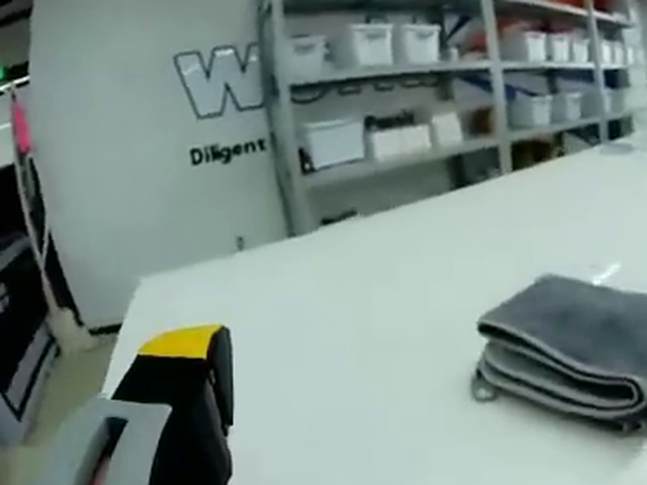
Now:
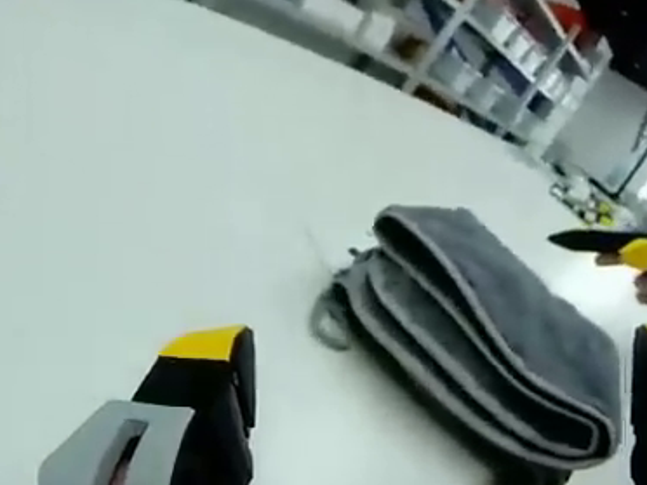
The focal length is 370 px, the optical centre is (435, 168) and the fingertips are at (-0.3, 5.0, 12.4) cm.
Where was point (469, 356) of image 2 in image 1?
[551, 373]
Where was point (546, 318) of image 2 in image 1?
[605, 320]
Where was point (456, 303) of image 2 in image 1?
[532, 348]
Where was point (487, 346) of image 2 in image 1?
[558, 363]
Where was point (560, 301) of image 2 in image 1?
[625, 296]
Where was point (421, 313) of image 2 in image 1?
[519, 363]
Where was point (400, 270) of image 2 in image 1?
[498, 345]
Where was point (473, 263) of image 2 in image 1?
[537, 320]
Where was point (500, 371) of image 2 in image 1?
[570, 374]
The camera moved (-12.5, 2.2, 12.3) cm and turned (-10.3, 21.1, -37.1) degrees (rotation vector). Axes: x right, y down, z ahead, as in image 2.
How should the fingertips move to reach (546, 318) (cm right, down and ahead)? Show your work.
Match in image 1: (605, 320)
Lens distortion: significant, but it mostly cancels in the depth
With the camera's turn undone = (605, 320) rotated by (10.3, -21.1, 37.1) degrees = (371, 268)
Parallax in x = 371 - 546 = -175 px
Pixels from centre = 371 - 435 = -64 px
Depth = (focal length · move right - pixels from centre · move ahead) / parallax = (370 · (-12.5) - (-64) · 12.3) / (-175) = (-4625 - (-787.2)) / (-175) = -3837.8 / (-175) = 21.9 cm
Right of the camera ≈ 7.2 cm
Down from the camera ≈ 9.8 cm
From the fingertips = (right, down, depth) - fingertips = (7.2, 9.8, 21.9) - (-0.3, 5.0, 12.4) = (7.5, 4.8, 9.5) cm
Between the fingers? no
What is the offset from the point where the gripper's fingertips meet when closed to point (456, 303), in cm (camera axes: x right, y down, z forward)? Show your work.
Match in image 1: (532, 348)
Lens distortion: significant, but it mostly cancels in the depth
With the camera's turn undone = (532, 348) rotated by (10.3, -21.1, 37.1) degrees = (299, 257)
Parallax in x = 299 - 456 = -157 px
Pixels from centre = 299 - 435 = -136 px
Depth = (focal length · move right - pixels from centre · move ahead) / parallax = (370 · (-12.5) - (-136) · 12.3) / (-157) = (-4625 - (-1672.8)) / (-157) = -2952.2 / (-157) = 18.8 cm
Right of the camera ≈ 1.1 cm
Down from the camera ≈ 7.2 cm
From the fingertips = (right, down, depth) - fingertips = (1.1, 7.2, 18.8) - (-0.3, 5.0, 12.4) = (1.4, 2.2, 6.4) cm
Between the fingers? no
